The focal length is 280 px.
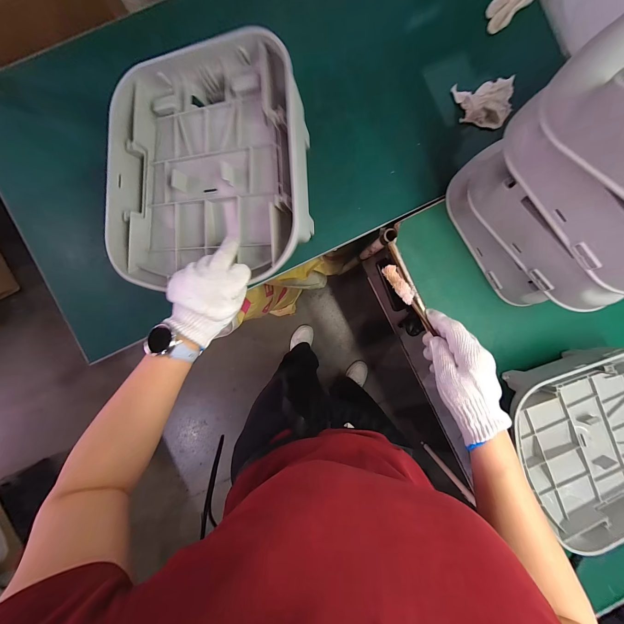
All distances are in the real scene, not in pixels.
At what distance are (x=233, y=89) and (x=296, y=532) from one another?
0.514m

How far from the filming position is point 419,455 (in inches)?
51.45

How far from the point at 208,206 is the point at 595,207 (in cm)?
51.3

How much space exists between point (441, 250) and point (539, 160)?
0.227 metres

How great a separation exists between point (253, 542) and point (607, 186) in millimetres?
496

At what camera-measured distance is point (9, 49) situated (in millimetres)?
665

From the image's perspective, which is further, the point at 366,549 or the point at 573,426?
the point at 573,426

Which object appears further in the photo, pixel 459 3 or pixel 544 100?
pixel 459 3

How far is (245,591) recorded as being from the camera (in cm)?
15.1

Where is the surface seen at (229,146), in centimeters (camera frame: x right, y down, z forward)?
(-11.8, -23.9, 39.7)

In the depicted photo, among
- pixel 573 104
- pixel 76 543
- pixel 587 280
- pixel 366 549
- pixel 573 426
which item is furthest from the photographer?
pixel 573 426

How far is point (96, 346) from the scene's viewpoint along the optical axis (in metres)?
0.593

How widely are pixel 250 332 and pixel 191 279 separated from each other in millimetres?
956

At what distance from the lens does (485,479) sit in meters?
0.315

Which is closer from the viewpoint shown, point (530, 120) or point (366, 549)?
point (366, 549)

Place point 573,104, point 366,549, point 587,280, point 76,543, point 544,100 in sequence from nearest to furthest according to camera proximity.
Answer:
1. point 366,549
2. point 76,543
3. point 573,104
4. point 544,100
5. point 587,280

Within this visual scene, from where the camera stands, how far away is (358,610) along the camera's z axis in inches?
5.98

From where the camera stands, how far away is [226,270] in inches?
13.58

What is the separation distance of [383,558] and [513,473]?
0.734 ft

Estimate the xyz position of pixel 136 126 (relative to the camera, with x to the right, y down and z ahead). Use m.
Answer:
(-0.272, -0.287, 0.426)

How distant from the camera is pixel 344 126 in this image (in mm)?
584

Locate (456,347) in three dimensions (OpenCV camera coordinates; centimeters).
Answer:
(17.8, 4.4, 34.1)

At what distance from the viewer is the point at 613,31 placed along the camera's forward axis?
302mm
